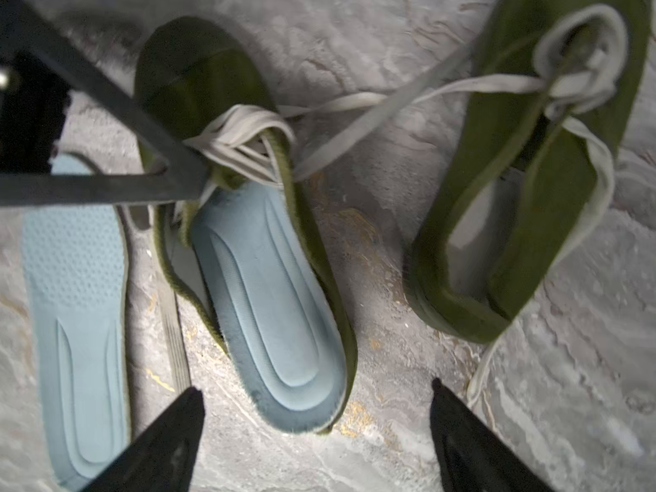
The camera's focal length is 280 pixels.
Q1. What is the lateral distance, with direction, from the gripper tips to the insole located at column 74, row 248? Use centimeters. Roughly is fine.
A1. left: 19 cm

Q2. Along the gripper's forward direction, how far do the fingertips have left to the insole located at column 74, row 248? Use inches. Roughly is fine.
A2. about 5 in

